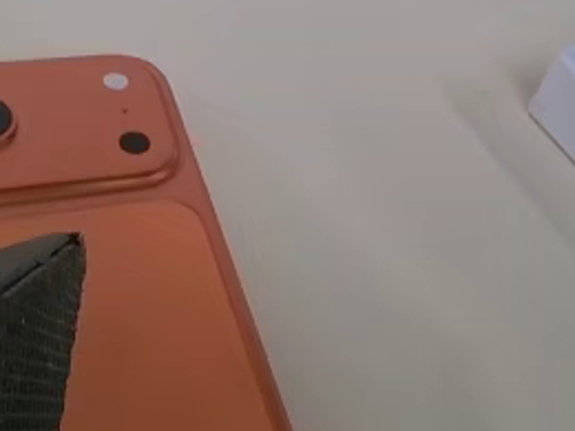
If I'm looking through this camera, how far away is the spot at pixel (357, 308)? Round it.
18 cm.
Looking at this photo, what's the depth of the spot at pixel (251, 321)? Round it.
Its depth is about 16 cm.
From this vantage point, how far off is the spot at pixel (273, 288)? Round it.
Somewhere near 18 cm.
What's the range from the camera to the spot at pixel (171, 206)? Round it.
18 cm from the camera.
Distance, the spot at pixel (357, 308) to the spot at pixel (171, 206)? Round it.
Around 4 cm.
What's the distance to the spot at pixel (346, 372) from the camera position? Round it.
Maybe 17 cm.
